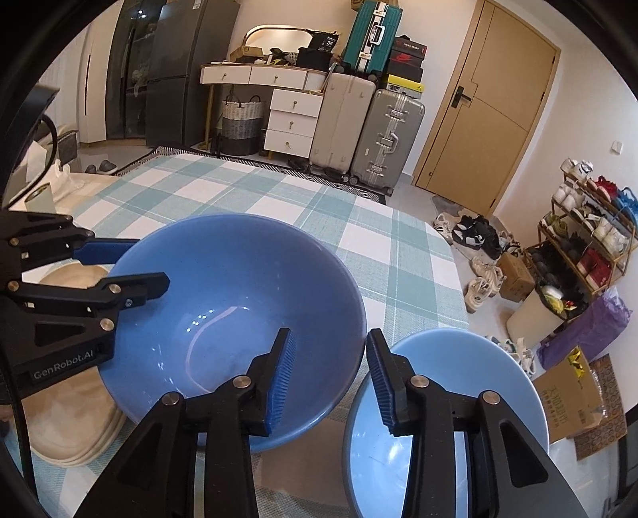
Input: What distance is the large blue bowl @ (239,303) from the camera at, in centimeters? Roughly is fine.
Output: Approximately 19 cm.
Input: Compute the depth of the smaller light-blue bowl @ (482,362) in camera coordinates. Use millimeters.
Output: Roughly 159 mm from the viewpoint.
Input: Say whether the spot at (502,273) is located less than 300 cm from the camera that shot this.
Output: Yep
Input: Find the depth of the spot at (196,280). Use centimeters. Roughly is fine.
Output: I'd say 17 cm.
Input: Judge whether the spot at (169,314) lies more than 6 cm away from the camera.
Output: Yep
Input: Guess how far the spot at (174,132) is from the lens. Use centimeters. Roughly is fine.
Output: Roughly 158 cm.
